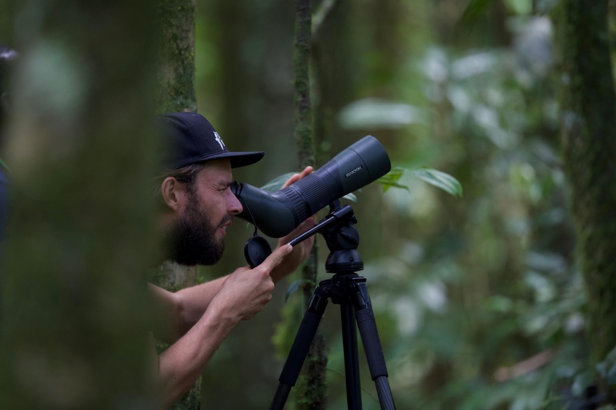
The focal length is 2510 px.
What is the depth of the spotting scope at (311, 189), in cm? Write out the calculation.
Edge pixels: (237, 217), (391, 162)
Physical size ≈ 28.3 cm
Size in pixels = √((391 - 237)² + (217 - 162)²) = 164 px
Depth = focal length · physical size / size in pixels = 2510 · 28.3 / 164 = 433.1 cm
